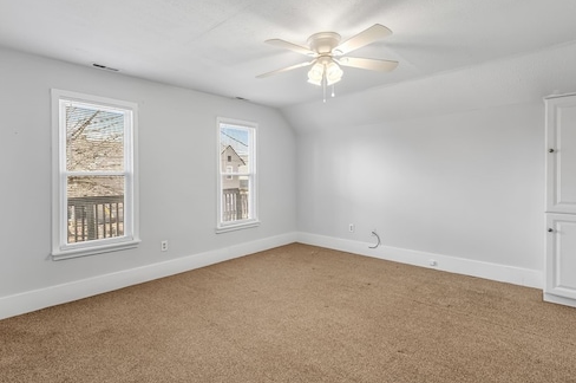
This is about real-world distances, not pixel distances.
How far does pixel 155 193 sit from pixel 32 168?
133 centimetres

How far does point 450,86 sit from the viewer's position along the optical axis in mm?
4073

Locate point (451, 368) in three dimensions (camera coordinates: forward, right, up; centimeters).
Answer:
(234, 107, -117)

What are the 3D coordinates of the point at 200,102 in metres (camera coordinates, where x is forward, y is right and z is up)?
(4.41, -1.26, 1.26)

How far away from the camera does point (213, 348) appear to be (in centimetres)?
245

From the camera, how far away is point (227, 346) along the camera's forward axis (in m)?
2.47

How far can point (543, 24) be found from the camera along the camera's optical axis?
2711mm

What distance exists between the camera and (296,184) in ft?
20.4

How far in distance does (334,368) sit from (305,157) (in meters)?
4.22

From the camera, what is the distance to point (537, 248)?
408 cm

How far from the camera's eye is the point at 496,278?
4274 mm

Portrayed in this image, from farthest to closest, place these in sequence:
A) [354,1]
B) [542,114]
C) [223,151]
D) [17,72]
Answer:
[223,151], [542,114], [17,72], [354,1]

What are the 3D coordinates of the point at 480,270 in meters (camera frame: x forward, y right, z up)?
(4.40, 2.39, -0.98)

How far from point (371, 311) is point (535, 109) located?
9.89ft

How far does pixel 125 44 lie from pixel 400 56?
8.56ft

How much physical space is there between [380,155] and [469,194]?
1301 mm

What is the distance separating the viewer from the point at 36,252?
2.93m

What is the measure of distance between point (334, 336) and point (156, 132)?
3027 mm

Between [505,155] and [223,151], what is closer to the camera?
[505,155]

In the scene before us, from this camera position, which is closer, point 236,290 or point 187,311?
point 187,311

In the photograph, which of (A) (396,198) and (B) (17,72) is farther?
(A) (396,198)

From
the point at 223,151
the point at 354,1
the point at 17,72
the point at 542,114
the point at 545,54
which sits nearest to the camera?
the point at 354,1

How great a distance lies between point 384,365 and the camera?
2.33 meters
